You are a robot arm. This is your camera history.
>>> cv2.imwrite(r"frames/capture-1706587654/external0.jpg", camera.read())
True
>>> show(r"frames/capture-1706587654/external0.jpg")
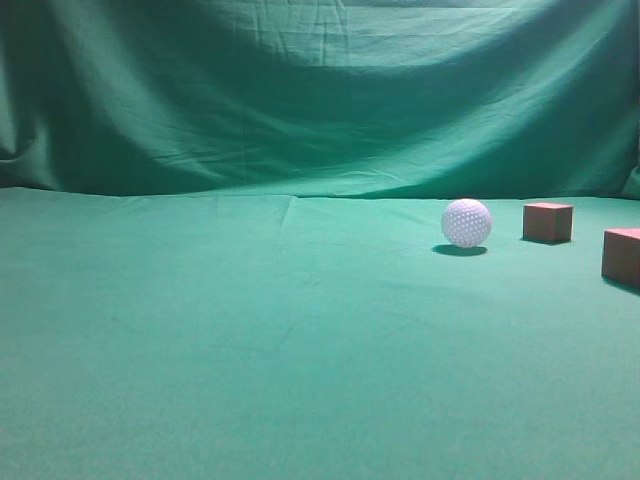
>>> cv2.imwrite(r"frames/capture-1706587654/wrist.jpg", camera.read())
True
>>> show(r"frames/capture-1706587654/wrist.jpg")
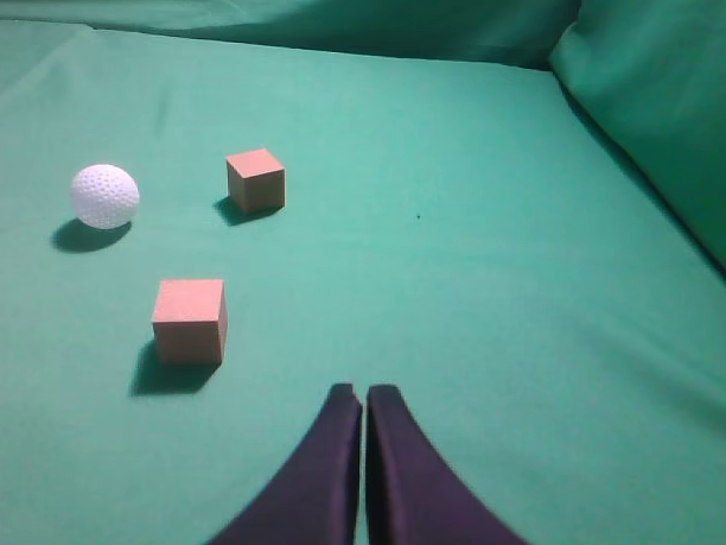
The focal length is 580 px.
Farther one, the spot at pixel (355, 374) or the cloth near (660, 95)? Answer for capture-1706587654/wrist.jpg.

The cloth near (660, 95).

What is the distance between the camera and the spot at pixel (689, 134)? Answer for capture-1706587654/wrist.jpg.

16.3 inches.

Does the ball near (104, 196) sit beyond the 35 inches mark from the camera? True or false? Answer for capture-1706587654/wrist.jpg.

False.

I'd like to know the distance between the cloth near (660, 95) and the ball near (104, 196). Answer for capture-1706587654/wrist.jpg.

16.0 inches.

